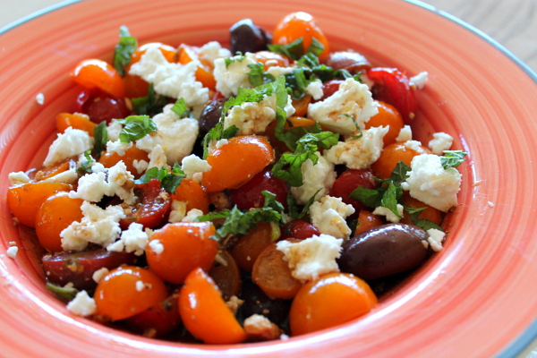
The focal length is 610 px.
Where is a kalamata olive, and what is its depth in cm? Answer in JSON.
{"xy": [81, 266], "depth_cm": 16.4}
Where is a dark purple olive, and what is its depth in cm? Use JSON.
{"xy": [384, 251], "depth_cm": 16.4}
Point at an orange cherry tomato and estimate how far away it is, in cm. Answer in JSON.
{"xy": [329, 302], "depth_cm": 15.5}
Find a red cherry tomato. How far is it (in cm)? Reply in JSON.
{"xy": [256, 189], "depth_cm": 17.5}
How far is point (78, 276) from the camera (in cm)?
16.5
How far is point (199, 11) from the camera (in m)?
0.255
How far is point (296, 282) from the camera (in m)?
0.164
